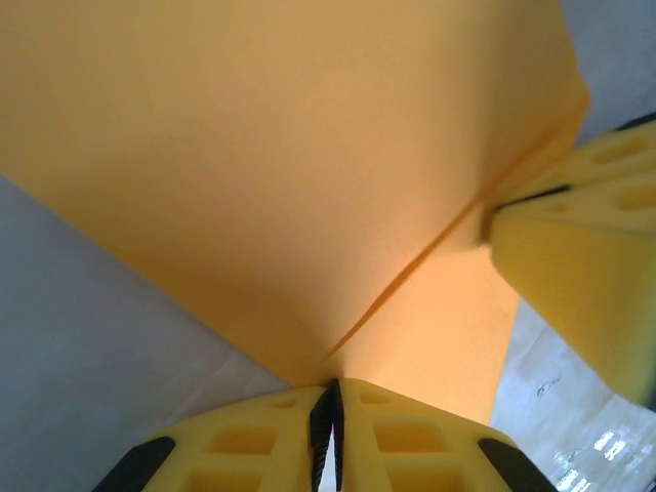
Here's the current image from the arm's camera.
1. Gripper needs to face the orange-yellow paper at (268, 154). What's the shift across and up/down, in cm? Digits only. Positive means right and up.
(-0.9, 5.7)
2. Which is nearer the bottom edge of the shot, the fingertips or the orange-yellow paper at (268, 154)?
the fingertips
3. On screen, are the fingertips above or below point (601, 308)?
below
